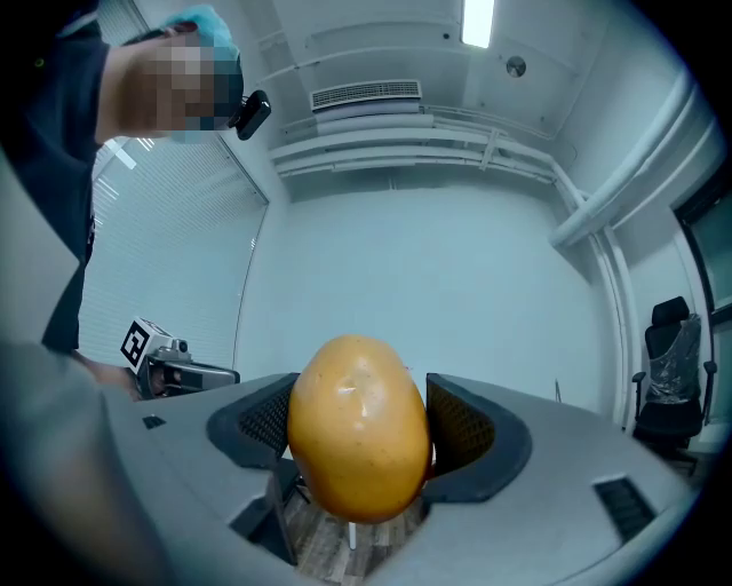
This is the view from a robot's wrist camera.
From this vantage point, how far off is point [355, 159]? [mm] 1444 mm
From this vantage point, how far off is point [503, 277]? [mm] 1229 mm
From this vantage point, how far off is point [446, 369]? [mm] 1075 mm
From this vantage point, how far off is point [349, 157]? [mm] 1391 mm
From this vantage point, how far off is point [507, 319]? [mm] 1120 mm
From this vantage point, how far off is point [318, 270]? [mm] 1434 mm
